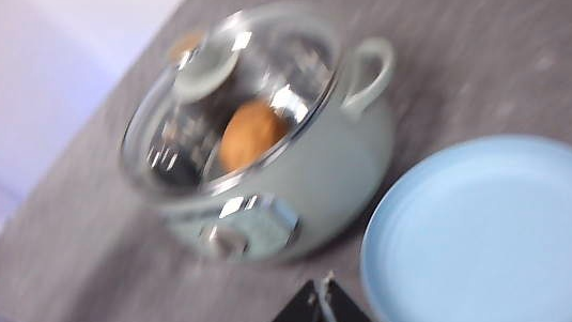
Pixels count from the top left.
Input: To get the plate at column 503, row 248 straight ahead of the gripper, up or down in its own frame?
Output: down
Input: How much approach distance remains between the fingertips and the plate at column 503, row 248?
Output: about 221 mm
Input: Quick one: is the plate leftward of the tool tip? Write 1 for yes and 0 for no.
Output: 0
